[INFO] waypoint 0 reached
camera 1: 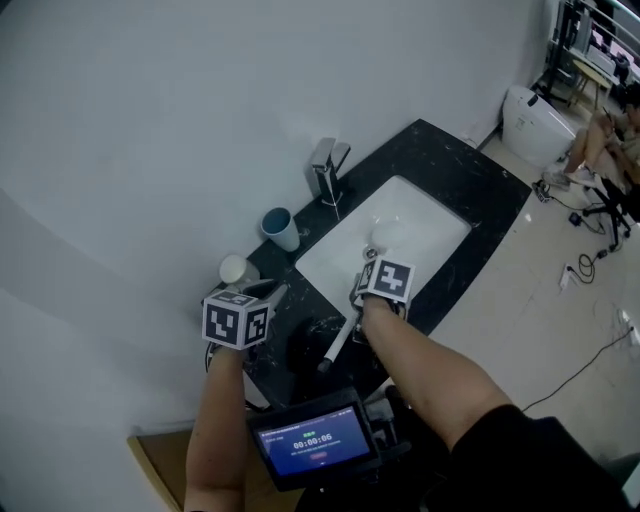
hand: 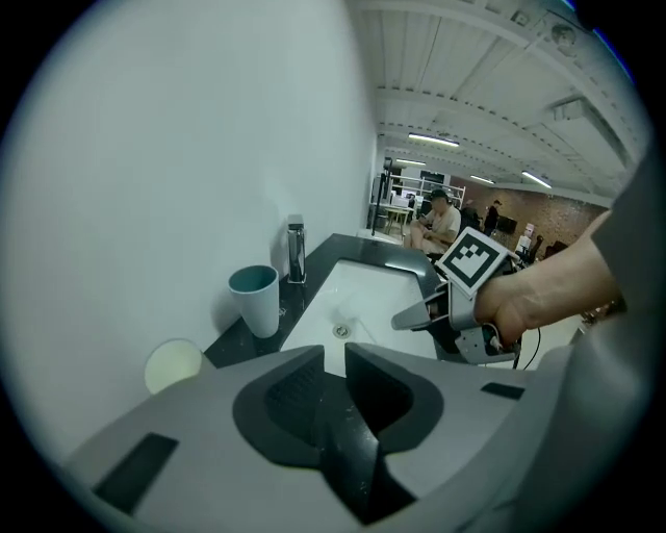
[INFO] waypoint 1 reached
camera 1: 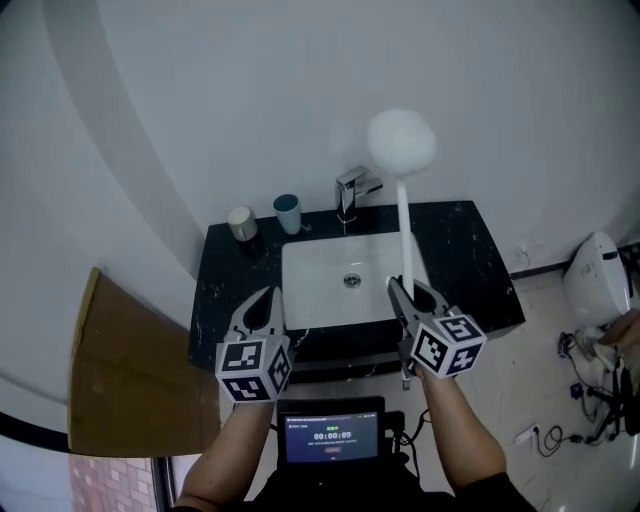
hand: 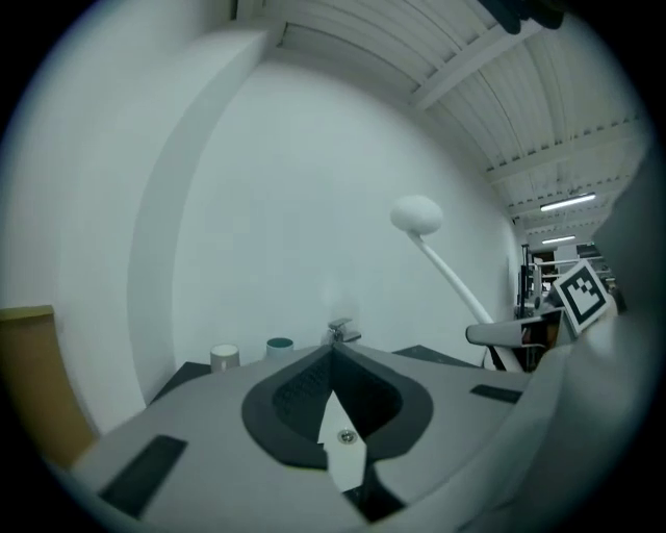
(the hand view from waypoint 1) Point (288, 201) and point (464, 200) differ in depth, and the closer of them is point (288, 201).
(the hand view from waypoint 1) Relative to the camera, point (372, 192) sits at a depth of 29 inches.
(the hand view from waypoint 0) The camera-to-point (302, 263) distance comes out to 19 inches.
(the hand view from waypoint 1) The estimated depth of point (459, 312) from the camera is 40 inches.
